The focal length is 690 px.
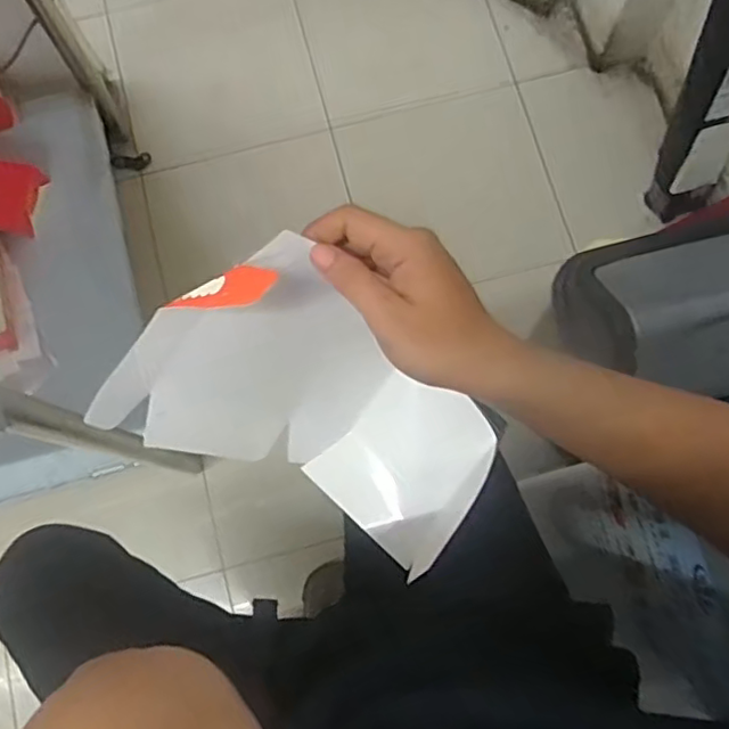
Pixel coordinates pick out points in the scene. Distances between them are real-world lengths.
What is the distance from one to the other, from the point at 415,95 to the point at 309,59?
23.6 centimetres

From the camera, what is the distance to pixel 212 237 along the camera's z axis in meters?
1.413

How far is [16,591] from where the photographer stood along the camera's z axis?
25.99 inches

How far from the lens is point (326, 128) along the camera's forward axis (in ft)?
4.663

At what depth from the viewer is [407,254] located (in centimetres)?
36.5

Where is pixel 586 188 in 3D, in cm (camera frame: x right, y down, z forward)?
(44.6, -35.4, 137.9)

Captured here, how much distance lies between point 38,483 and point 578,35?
4.433 ft

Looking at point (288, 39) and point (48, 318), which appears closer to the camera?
point (48, 318)

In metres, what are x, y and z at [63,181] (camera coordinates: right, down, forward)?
(-0.525, -0.318, 1.195)

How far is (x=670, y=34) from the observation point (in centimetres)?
132.7

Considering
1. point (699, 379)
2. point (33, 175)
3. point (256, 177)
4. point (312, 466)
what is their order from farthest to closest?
point (256, 177) → point (33, 175) → point (699, 379) → point (312, 466)

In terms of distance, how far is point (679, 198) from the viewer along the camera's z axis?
1.326 meters

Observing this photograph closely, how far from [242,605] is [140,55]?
118.0 cm

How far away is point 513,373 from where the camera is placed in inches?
14.63

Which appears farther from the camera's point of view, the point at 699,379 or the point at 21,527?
the point at 21,527

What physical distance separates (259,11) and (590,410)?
1.392 m

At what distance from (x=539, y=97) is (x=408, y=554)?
1207 millimetres

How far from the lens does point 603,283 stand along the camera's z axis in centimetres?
89.5

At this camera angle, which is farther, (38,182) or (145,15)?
(145,15)

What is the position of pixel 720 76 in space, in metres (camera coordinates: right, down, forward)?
(0.577, -0.466, 1.112)

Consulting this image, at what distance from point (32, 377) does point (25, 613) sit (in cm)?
57.9

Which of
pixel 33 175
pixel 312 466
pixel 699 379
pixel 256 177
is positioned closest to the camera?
pixel 312 466

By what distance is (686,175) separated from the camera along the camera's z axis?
1275 millimetres
